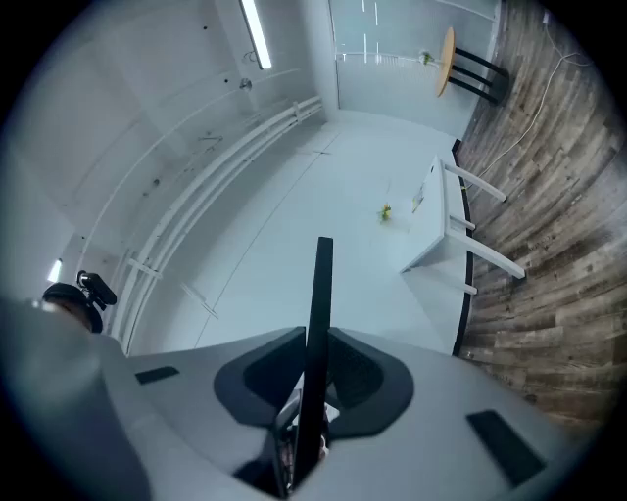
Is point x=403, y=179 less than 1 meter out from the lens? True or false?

false

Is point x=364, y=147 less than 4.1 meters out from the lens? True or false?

true

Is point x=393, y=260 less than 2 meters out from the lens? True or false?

true

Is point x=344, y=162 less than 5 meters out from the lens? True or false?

true

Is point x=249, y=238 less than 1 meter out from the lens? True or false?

false

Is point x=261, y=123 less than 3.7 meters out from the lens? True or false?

true

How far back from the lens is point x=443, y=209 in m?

0.69 meters

